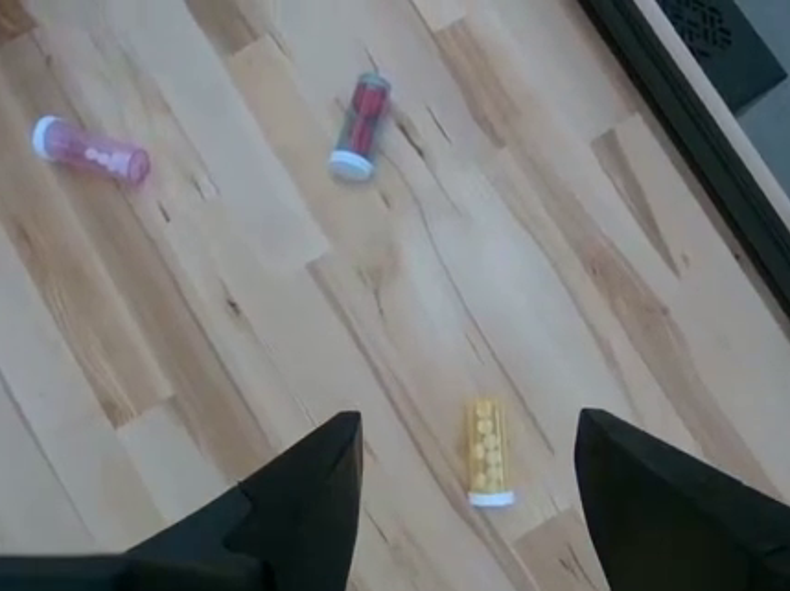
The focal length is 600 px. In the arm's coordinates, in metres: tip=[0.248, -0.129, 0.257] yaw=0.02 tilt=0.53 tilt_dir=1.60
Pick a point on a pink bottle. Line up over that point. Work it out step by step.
Pink bottle: pixel (65, 144)
Going straight down, the gripper lands at: (435, 435)
Offset right in the picture ≈ -0.231 m
Offset up in the picture ≈ 0.179 m
Picture right, in the arm's axes = (cos(yaw), sin(yaw)) = (cos(0.02), sin(0.02)) = (1.000, 0.020)
Picture up, in the arm's axes = (-sin(yaw), cos(yaw)) = (-0.020, 1.000)
Move = offset right × picture right + offset up × picture up = -0.231 × (1.000, 0.020) + 0.179 × (-0.020, 1.000) = (-0.235, 0.174) m
Target = tip + move = (0.248, -0.129) + (-0.235, 0.174) = (0.013, 0.045) m
Distance to move = √((-0.235)² + 0.174²) = 0.292 m
Already lined up (within 0.02 m)? 0.292 ≥ 0.02, so no
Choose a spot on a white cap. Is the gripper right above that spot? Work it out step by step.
White cap: pixel (352, 166)
Going straight down, the gripper lands at: (435, 435)
Offset right in the picture ≈ -0.051 m
Offset up in the picture ≈ 0.162 m
Picture right, in the arm's axes = (cos(yaw), sin(yaw)) = (cos(0.02), sin(0.02)) = (1.000, 0.020)
Picture up, in the arm's axes = (-sin(yaw), cos(yaw)) = (-0.020, 1.000)
Move = offset right × picture right + offset up × picture up = -0.051 × (1.000, 0.020) + 0.162 × (-0.020, 1.000) = (-0.054, 0.161) m
Target = tip + move = (0.248, -0.129) + (-0.054, 0.161) = (0.194, 0.032) m
Distance to move = √((-0.054)² + 0.161²) = 0.170 m
Lined up (within 0.02 m)? 0.170 ≥ 0.02, so no
